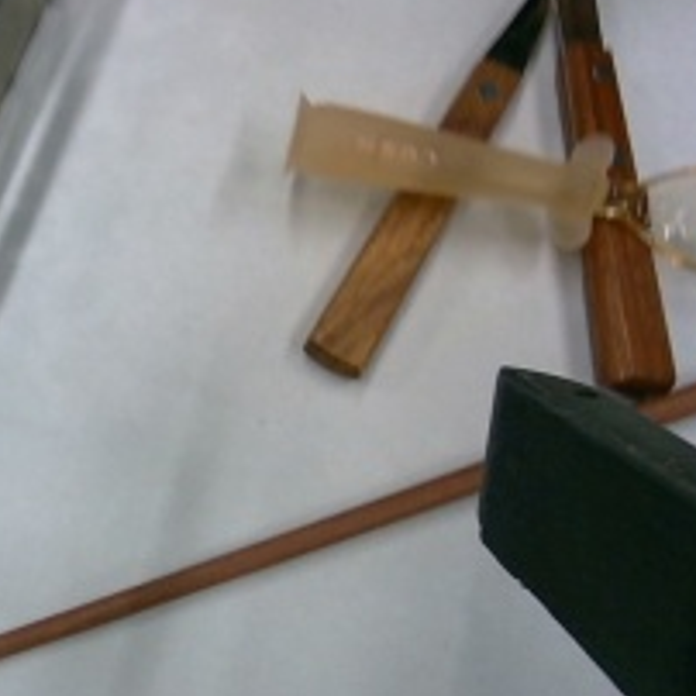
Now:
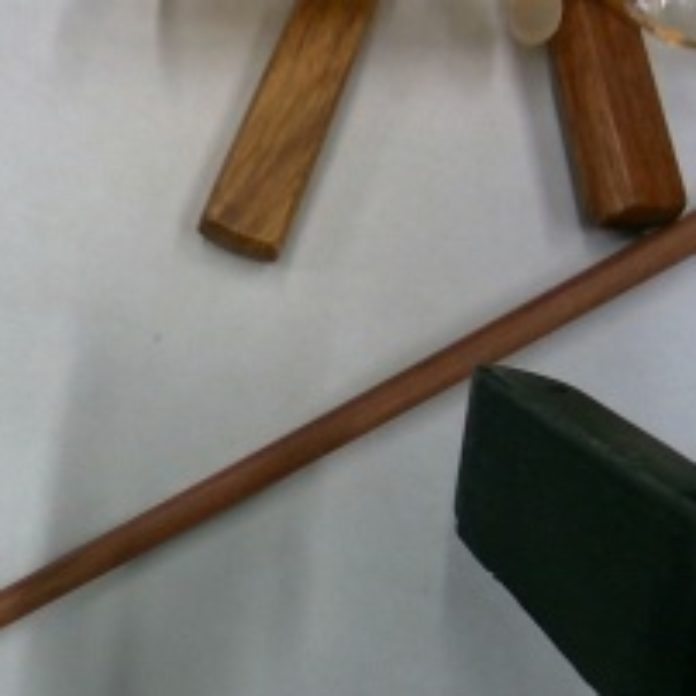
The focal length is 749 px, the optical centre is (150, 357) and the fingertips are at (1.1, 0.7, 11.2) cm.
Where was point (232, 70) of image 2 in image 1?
[340, 237]
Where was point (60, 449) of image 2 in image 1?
[178, 495]
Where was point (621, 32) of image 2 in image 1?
[636, 250]
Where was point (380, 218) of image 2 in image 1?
[441, 359]
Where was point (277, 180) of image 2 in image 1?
[367, 321]
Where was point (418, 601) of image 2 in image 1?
[438, 654]
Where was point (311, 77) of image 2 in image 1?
[400, 250]
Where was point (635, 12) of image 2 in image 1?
[647, 237]
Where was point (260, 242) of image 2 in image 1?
[348, 364]
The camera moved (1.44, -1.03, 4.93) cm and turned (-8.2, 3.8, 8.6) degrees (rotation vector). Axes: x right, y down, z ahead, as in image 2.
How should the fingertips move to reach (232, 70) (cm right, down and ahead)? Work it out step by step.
Same point in image 1: (340, 237)
Lens distortion: small
Without the rotation = (340, 237) rotated by (8.2, -3.8, -8.6) degrees = (265, 102)
Disparity in x = 265 - 232 = 33 px
Pixels from centre = 265 - 150 = 115 px
Depth = (focal length * move right - pixels from centre * move ahead) / disparity = (749 * 1.44 - 115 * 4.93) / 33 = (1078.56 - 566.95) / 33 = 511.61 / 33 = 15.5 cm
Right of the camera = (x - centre x) * depth / focal length = (232 - 150) * 15.5 / 749 = 1.7 cm
Down from the camera = (y - centre y) * depth / focal length = (70 - 357) * 15.5 / 749 = -5.9 cm
From the fingertips = (right, down, depth) - fingertips = (1.7, -5.9, 15.5) - (1.1, 0.7, 11.2) = (0.6, -6.6, 4.3) cm
Between the fingers? no
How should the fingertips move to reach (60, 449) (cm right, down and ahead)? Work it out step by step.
Same point in image 1: (178, 495)
Lens distortion: small
Without the rotation = (178, 495) rotated by (8.2, -3.8, -8.6) degrees = (140, 385)
Disparity in x = 140 - 60 = 80 px
Pixels from centre = 140 - 150 = -10 px
Depth = (focal length * move right - pixels from centre * move ahead) / disparity = (749 * 1.44 - (-10) * 4.93) / 80 = (1078.56 - (-49.3)) / 80 = 1127.86 / 80 = 14.1 cm
Right of the camera = (x - centre x) * depth / focal length = (60 - 150) * 14.1 / 749 = -1.7 cm
Down from the camera = (y - centre y) * depth / focal length = (449 - 357) * 14.1 / 749 = 1.7 cm
From the fingertips = (right, down, depth) - fingertips = (-1.7, 1.7, 14.1) - (1.1, 0.7, 11.2) = (-2.8, 1.0, 2.9) cm
Between the fingers? no
